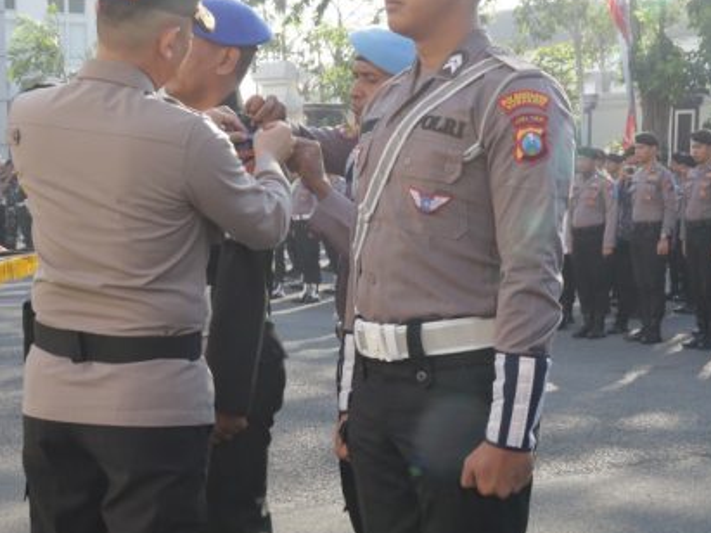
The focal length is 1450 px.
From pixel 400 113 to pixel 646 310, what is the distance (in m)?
12.7

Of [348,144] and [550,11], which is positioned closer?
[348,144]

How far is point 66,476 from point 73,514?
10 cm

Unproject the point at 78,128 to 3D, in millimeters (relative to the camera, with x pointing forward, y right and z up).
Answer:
(3532, -652, 323)

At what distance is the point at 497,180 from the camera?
10.4 feet

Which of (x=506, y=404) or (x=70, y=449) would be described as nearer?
(x=506, y=404)

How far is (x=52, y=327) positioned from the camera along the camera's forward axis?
3656mm

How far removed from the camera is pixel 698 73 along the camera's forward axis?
40941 mm

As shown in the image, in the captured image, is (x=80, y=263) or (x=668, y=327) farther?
(x=668, y=327)

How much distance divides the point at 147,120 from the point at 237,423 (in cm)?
101

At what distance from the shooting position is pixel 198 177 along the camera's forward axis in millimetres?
3499

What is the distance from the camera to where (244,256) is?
4.18m

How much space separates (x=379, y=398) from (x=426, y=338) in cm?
19

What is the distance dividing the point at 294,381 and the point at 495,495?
8715 millimetres

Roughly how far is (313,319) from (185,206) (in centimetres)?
1385

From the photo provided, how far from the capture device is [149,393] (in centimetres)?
355

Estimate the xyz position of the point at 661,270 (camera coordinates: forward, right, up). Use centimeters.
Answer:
(1563, 334, -4)

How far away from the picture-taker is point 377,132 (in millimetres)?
3451

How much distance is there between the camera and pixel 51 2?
7032 cm

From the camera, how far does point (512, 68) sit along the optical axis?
327 centimetres

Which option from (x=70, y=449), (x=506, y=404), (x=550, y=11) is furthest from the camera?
(x=550, y=11)

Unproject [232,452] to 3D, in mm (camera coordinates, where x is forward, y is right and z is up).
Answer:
(4334, -363, -554)

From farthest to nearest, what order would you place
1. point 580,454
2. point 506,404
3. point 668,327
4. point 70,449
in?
point 668,327 → point 580,454 → point 70,449 → point 506,404
